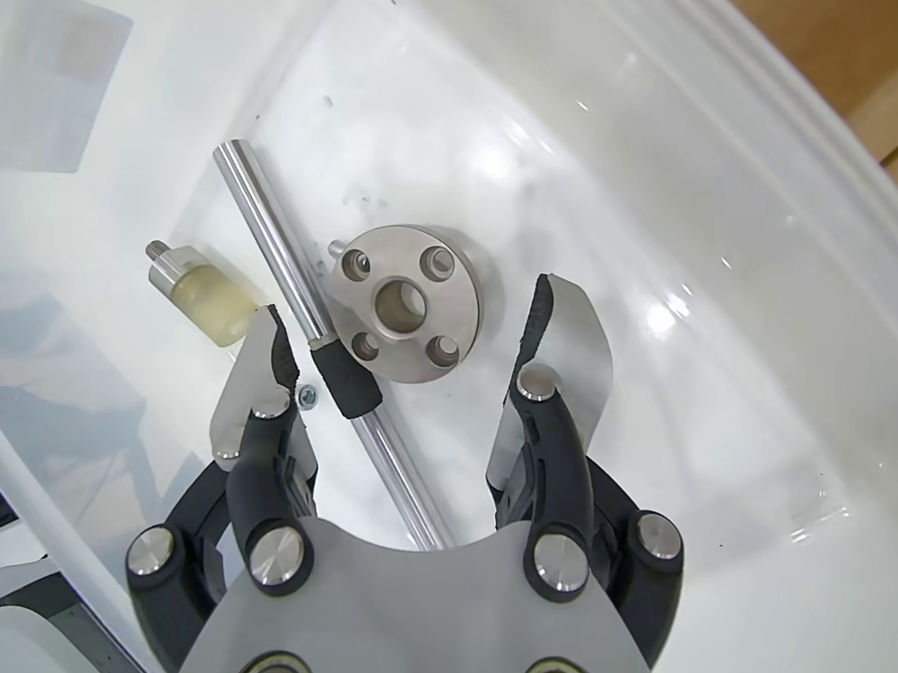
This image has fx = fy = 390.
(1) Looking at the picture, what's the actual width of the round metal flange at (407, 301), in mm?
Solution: Maybe 59 mm.
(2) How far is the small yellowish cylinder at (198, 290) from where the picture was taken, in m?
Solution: Somewhere near 0.172 m.
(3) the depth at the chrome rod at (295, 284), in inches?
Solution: It's 6.5 in away.
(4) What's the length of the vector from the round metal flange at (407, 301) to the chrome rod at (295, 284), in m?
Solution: Somewhere around 0.050 m.
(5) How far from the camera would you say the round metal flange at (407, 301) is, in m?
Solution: It's roughly 0.149 m from the lens.
